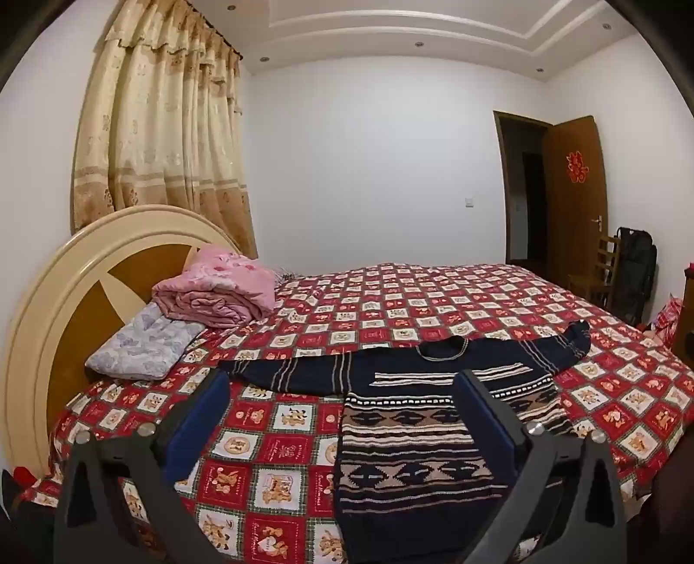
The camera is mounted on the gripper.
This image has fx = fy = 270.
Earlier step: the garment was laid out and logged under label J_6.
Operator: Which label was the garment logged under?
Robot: Label J_6
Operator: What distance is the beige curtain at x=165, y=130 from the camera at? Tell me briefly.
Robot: About 3.1 ft from the camera.
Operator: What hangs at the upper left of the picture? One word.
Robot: Curtain
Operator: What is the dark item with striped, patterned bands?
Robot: It is a long-sleeved knit sweater laid out flat.
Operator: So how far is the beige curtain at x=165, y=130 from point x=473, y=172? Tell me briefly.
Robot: About 8.4 ft apart.
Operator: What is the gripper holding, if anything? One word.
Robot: Nothing
